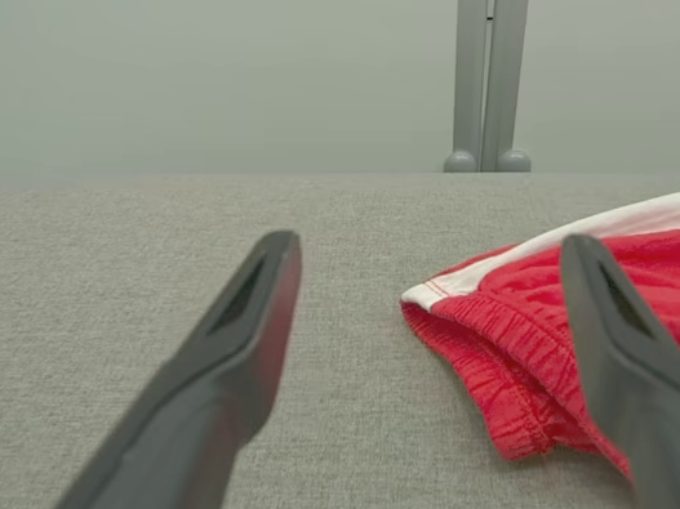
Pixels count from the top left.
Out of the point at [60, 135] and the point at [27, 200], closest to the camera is the point at [27, 200].
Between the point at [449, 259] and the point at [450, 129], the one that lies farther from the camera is the point at [450, 129].
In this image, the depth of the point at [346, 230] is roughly 37 cm.
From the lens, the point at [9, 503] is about 23 cm away.
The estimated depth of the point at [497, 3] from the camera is 65 cm.
